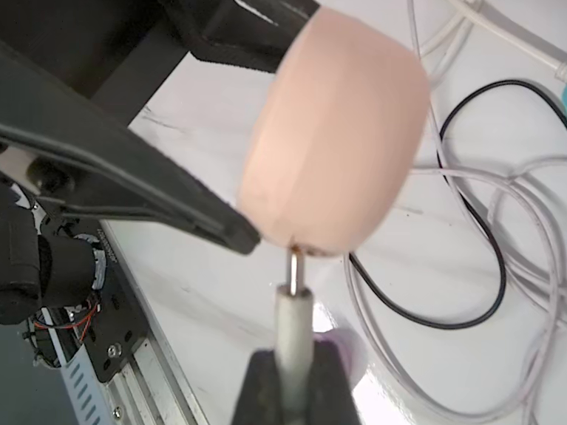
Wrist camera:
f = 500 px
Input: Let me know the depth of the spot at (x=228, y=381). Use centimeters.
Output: 43.2 cm
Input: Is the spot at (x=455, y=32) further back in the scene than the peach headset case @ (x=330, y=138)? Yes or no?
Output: yes
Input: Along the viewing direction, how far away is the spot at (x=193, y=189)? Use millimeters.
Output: 96 mm
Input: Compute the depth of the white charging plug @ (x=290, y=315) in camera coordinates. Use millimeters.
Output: 88 mm
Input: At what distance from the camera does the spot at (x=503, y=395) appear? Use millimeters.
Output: 326 mm
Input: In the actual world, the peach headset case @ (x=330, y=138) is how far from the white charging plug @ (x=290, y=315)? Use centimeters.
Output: 2.9 cm
